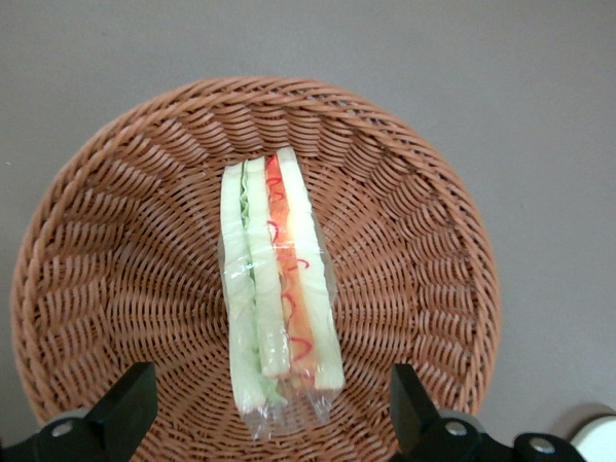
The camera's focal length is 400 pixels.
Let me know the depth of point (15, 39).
Roughly 10.5 inches.

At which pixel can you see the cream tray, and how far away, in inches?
No cream tray in view.

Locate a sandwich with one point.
(277, 282)

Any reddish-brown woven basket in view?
Yes.

